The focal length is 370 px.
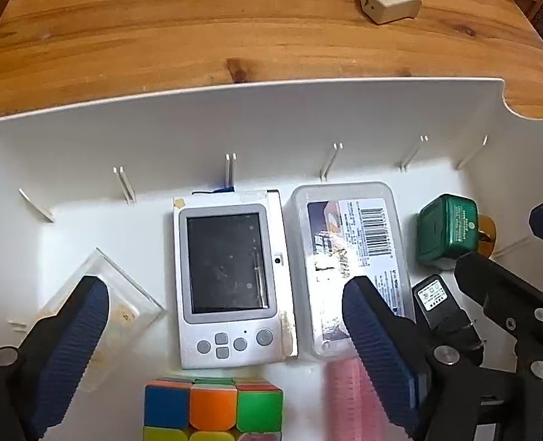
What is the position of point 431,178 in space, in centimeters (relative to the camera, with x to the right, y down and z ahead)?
(11.3, -2.7, 23.8)

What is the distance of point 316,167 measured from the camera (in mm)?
215

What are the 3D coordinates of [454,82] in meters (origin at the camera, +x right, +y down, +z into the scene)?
(0.096, -0.067, 0.161)

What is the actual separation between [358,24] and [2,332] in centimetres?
34.6

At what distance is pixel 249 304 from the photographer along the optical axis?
0.171 metres

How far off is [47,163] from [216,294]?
0.106 metres

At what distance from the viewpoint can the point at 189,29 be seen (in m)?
0.259

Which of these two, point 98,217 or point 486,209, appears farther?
point 486,209

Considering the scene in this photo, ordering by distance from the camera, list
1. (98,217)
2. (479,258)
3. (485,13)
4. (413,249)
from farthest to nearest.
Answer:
1. (485,13)
2. (413,249)
3. (98,217)
4. (479,258)

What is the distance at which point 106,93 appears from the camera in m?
0.229

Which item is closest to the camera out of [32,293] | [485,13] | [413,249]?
[32,293]

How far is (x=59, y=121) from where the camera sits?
13.1 centimetres

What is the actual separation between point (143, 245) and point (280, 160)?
91mm

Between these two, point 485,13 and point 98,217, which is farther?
point 485,13

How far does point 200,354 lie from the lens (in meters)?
0.160

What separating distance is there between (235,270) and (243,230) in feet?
0.068

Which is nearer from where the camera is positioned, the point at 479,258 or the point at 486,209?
the point at 479,258

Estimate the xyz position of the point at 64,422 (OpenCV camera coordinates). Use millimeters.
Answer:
(-109, 117, 156)

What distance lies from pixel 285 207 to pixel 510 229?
15.8 centimetres

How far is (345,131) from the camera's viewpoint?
0.608 ft

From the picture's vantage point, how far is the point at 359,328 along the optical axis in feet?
0.350

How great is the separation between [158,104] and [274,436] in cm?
14.2

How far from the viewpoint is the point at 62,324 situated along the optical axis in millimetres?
81
